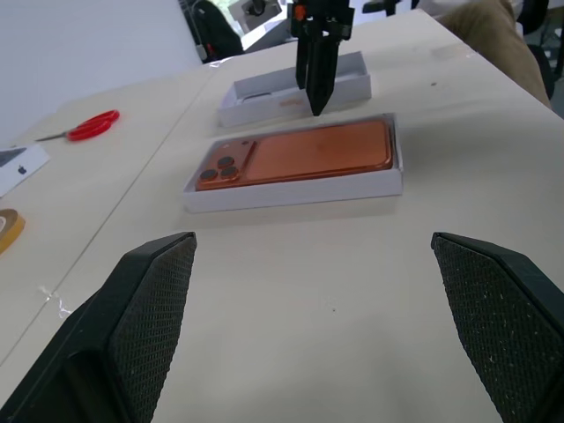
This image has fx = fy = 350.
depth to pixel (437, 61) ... 0.416m
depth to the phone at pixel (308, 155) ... 0.276m
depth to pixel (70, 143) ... 0.554m
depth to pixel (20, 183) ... 0.469m
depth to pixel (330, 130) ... 0.298m
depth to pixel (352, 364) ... 0.154m
